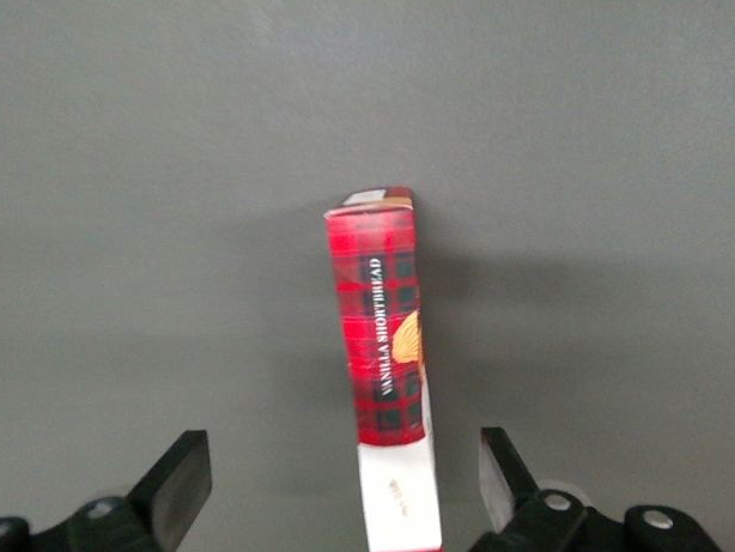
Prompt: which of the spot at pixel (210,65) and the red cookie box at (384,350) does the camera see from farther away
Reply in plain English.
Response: The farther one is the spot at pixel (210,65).

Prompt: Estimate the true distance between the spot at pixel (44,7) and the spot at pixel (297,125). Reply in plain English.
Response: Roughly 169 mm in a straight line.

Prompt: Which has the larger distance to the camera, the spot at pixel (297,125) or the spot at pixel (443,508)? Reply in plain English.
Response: That would be the spot at pixel (443,508).

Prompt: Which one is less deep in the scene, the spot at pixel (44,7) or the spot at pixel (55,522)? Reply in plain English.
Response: The spot at pixel (44,7) is in front.

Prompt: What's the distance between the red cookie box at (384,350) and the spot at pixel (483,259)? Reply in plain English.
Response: Somewhere around 124 mm.

